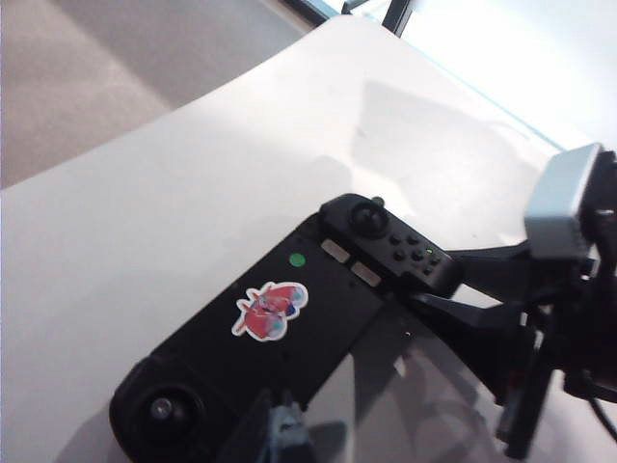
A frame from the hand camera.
Set the gripper width for the red cartoon sticker at <270, 311>: how wide is it (centimetres)? Leave out the unit.
3.8
